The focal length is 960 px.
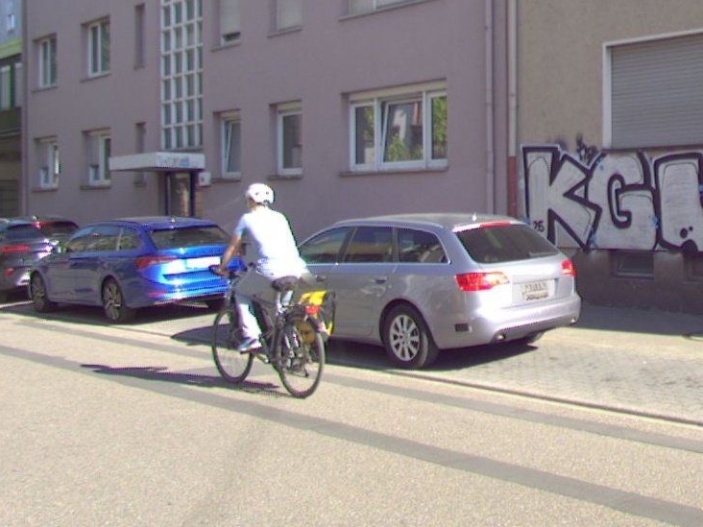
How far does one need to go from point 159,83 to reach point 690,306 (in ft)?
50.1

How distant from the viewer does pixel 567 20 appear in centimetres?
1322

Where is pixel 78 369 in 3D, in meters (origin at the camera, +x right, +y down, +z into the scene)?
(-2.69, 1.02, 10.75)

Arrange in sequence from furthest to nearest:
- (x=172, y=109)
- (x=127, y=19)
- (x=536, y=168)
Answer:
1. (x=127, y=19)
2. (x=172, y=109)
3. (x=536, y=168)

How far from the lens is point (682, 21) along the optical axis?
38.1 ft

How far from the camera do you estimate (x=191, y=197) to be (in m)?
22.6

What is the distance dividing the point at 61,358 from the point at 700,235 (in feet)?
25.0

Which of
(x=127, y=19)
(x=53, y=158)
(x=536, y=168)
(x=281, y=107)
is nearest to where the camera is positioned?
(x=536, y=168)

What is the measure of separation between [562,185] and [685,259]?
225 cm

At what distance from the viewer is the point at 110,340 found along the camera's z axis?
13.3m

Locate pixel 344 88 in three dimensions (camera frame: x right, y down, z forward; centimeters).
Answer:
(-9, -305, 1751)

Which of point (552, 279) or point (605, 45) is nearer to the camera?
point (552, 279)

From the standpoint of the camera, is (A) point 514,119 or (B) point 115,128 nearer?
(A) point 514,119

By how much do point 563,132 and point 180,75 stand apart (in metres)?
12.7

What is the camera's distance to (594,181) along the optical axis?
13.0 meters

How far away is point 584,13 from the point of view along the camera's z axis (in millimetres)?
12967

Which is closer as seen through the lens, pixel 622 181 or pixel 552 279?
pixel 552 279

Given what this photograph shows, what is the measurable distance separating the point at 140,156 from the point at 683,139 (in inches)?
621

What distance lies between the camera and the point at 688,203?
11712 mm

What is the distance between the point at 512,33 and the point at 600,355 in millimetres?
6198

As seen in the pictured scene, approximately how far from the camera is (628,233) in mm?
12525

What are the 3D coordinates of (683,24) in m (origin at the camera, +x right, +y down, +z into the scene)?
(4.22, -2.98, 11.63)

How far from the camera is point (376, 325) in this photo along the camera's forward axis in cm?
961
